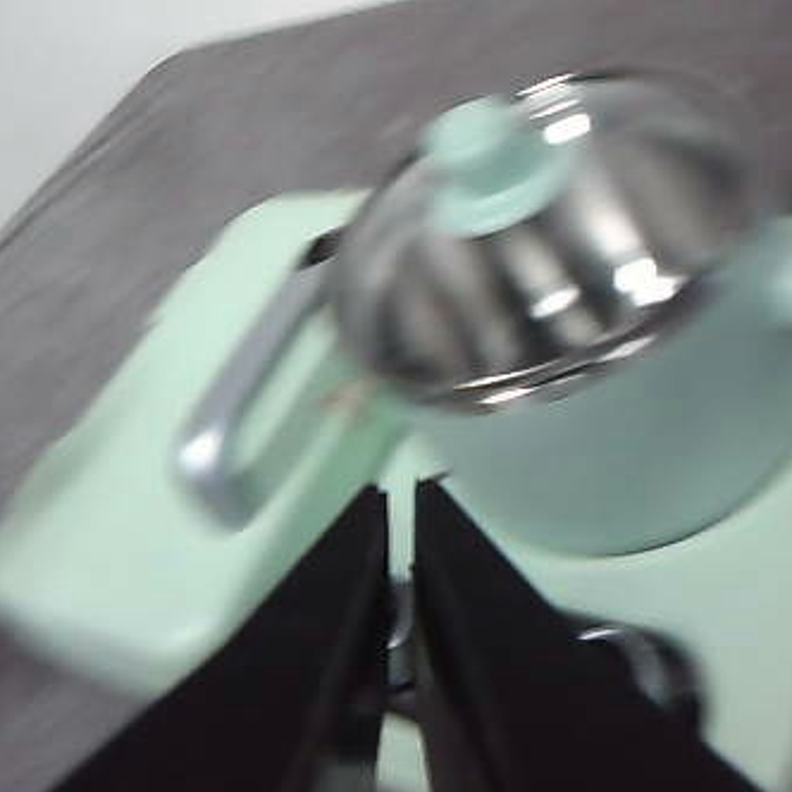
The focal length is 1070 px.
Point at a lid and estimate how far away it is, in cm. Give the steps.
Location: (554, 218)
Edges: (342, 331), (747, 129)
Size in the image = √((747 - 342)² + (331 - 129)²) = 453 px
Actual size ≈ 15.2 cm
Distance = focal length · actual size / size in the image = 1070 · 15.2 / 453 = 35.9 cm
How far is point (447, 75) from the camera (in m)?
0.802
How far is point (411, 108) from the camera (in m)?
0.792
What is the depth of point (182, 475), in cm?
40.3
